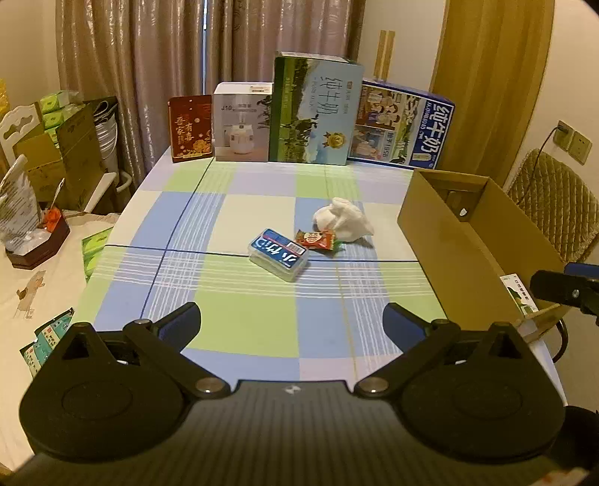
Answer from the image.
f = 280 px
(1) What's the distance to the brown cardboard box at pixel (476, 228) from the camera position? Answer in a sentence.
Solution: Measured from the camera, the brown cardboard box at pixel (476, 228) is 53.5 cm away.
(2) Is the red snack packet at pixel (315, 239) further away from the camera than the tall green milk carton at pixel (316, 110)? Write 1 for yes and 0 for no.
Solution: 0
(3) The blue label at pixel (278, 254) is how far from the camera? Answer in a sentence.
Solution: In this image, the depth of the blue label at pixel (278, 254) is roughly 39.9 cm.
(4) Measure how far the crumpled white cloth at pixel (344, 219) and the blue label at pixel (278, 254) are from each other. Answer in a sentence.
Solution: The segment joining the crumpled white cloth at pixel (344, 219) and the blue label at pixel (278, 254) has a length of 12.3 cm.
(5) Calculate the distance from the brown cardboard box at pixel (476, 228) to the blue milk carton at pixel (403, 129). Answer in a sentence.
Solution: A string stretched from the brown cardboard box at pixel (476, 228) to the blue milk carton at pixel (403, 129) would measure 30.5 cm.
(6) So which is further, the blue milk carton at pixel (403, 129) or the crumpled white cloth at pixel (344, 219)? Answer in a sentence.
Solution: Of the blue milk carton at pixel (403, 129) and the crumpled white cloth at pixel (344, 219), the camera is farther from the blue milk carton.
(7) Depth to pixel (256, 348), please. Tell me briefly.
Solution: The camera's distance to pixel (256, 348) comes out to 31.5 cm.
